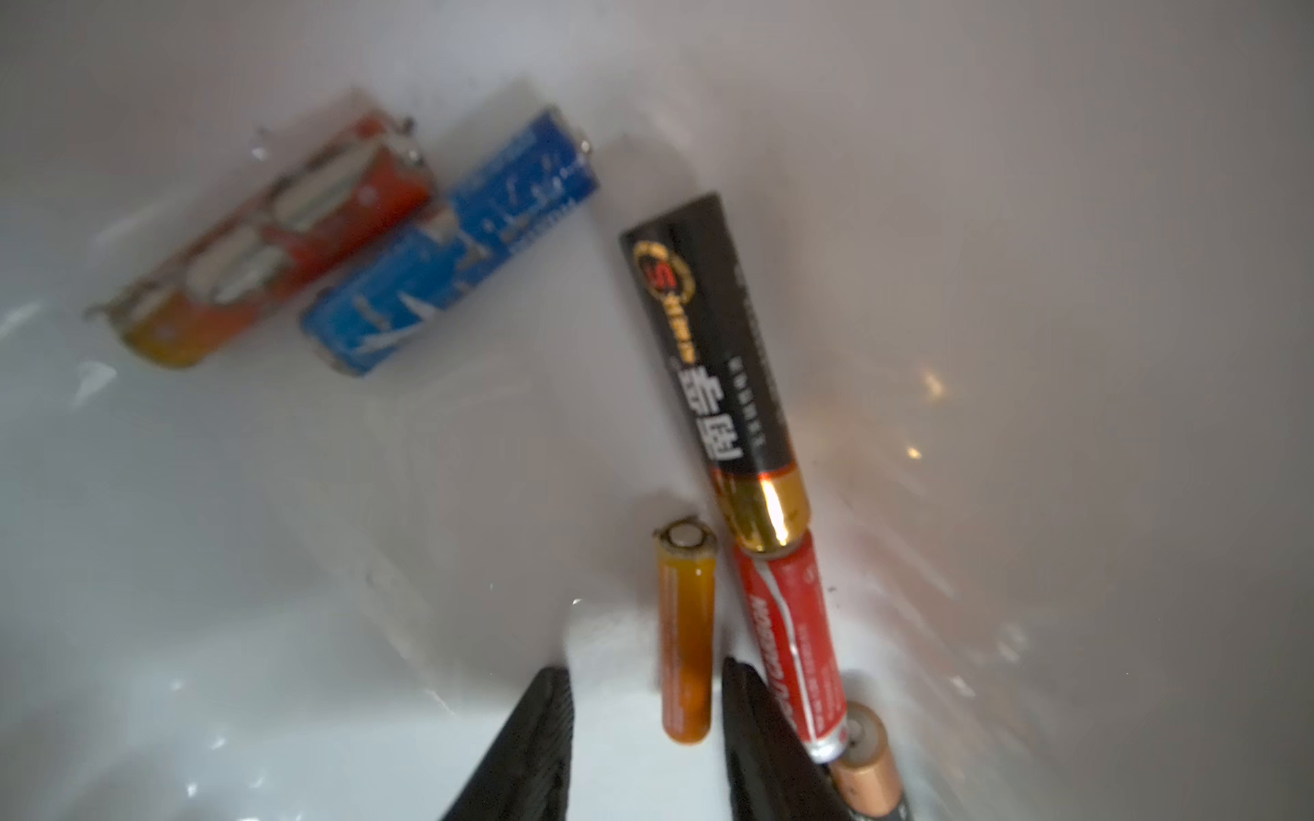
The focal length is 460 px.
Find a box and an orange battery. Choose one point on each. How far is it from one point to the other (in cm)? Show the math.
Box: at (996, 284), depth ≈ 7.4 cm
Orange battery: at (686, 632), depth ≈ 8.8 cm
Difference in the image plane ≈ 7.5 cm
Depth difference = 8.8 − 7.4 = 1.4 cm
Distance = √(difference in the image plane² + depth difference²) = √(7.5² + 1.4²) = 7.6 cm
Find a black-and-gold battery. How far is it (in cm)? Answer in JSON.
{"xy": [717, 369], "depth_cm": 6.7}
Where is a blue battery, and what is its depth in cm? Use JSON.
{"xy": [447, 241], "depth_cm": 5.9}
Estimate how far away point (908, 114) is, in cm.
6.4
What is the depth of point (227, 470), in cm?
7.4
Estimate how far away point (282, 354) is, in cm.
6.9
